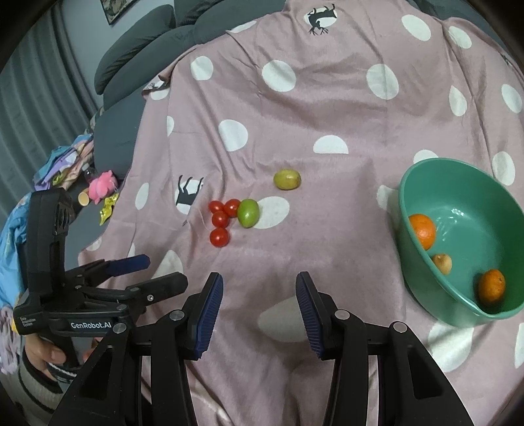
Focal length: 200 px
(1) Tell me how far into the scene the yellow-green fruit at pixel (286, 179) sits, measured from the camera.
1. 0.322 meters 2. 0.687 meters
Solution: 1.
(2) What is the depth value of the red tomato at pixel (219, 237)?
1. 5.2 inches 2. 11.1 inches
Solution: 2.
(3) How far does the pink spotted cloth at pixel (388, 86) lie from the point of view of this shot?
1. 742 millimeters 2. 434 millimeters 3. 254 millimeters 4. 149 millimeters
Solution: 3.
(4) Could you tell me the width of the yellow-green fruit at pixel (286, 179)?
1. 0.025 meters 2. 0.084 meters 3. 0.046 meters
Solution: 3.
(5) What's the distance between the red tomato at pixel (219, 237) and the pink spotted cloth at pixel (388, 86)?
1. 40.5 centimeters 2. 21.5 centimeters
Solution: 1.
